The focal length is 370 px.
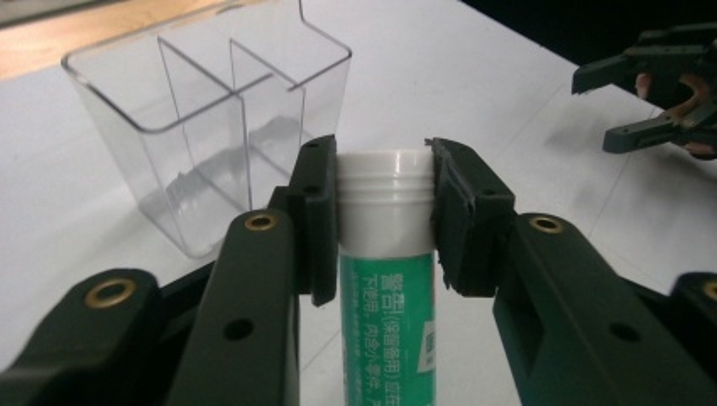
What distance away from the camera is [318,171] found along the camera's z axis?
0.305ft

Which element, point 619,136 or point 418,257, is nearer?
point 418,257

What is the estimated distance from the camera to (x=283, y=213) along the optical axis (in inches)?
3.22

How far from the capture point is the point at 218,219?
21.5 cm

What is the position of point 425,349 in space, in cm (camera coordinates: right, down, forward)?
(1.9, 4.3, 10.7)

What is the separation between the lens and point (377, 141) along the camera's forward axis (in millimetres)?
302

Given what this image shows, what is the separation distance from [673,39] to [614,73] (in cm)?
4.5

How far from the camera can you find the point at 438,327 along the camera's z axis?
217 millimetres

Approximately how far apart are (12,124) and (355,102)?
24.8 cm

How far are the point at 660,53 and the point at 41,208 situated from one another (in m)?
0.453

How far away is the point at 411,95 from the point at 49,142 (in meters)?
0.284

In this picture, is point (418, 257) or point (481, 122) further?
point (481, 122)

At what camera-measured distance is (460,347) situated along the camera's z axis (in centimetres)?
21.2

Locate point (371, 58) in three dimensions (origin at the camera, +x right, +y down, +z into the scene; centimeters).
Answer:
(1.3, -14.7, 37.1)

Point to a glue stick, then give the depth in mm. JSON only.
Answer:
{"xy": [386, 254], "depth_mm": 101}

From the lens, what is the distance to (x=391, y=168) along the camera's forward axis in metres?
0.100

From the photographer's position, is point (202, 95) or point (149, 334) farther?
point (202, 95)

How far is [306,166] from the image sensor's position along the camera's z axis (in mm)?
96
